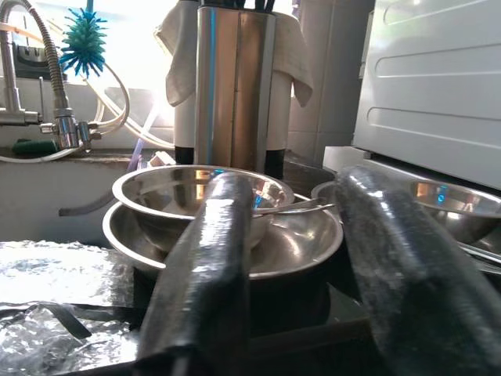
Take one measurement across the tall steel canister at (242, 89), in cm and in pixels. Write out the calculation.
Actual size ≈ 10.2 cm
Edge pixels: (197, 86), (269, 91)
Apparent size = √((269 − 197)² + (91 − 86)²) = 72 px
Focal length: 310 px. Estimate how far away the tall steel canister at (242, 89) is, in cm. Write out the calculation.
Depth = focal length × actual size / apparent size = 310 × 10.2 / 72 = 43.9 cm
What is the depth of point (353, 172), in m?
0.088
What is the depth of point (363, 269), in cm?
7.4
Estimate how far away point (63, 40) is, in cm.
42.1
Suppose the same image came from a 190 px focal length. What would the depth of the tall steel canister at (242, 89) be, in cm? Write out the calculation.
Depth = focal length × actual size / apparent size = 190 × 10.2 / 72 = 26.9 cm
